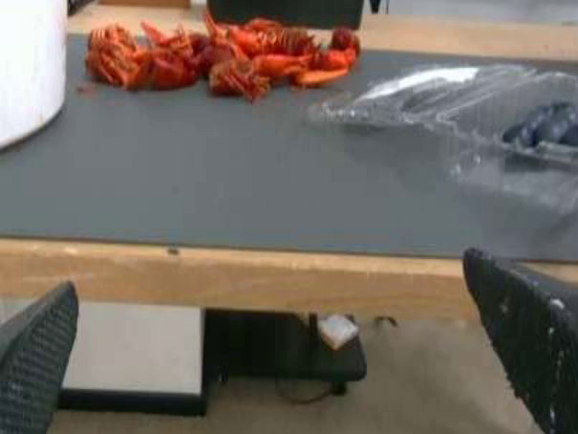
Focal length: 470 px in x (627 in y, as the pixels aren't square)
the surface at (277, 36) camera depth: 497 millimetres
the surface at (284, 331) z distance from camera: 1314 millimetres
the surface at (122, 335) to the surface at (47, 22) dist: 878 millimetres
